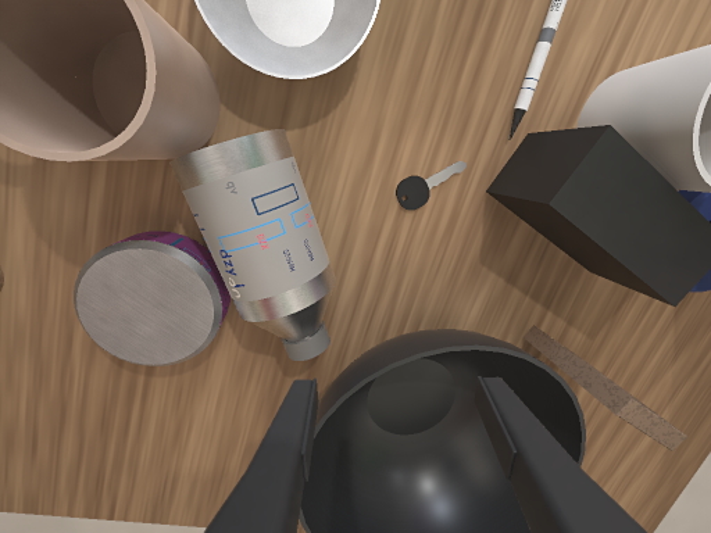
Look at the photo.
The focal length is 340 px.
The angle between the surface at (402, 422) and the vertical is 90°.
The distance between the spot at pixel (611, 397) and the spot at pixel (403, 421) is 156 millimeters.
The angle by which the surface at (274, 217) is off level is 25°.
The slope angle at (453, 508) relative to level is 62°.
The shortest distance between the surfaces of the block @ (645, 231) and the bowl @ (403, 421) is 74 millimeters.
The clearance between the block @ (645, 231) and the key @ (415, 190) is 25 millimeters.
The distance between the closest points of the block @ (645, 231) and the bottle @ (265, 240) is 123 millimeters.
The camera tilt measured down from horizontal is 71°.
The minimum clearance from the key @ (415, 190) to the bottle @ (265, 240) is 63 millimeters.
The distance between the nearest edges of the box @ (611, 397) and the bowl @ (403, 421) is 12 millimeters.
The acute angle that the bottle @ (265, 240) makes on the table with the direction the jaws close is 74°.
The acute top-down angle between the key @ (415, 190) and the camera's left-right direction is 28°.
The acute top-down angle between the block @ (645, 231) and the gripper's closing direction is 35°.
